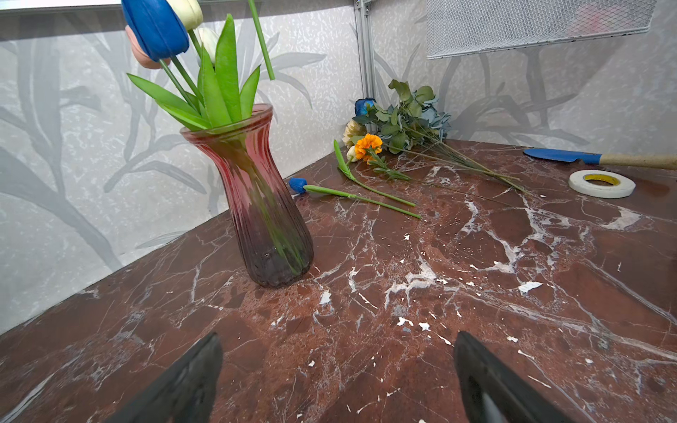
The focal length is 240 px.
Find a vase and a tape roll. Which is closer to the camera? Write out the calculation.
Vase: at (271, 230), depth ≈ 30.2 cm
Tape roll: at (619, 188), depth ≈ 36.2 cm
Comparison: 30.2 < 36.2
Answer: vase
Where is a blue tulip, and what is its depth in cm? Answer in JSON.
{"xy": [156, 25], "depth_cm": 16.5}
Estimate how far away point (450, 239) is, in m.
0.359
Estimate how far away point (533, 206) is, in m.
0.385
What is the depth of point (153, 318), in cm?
34.2
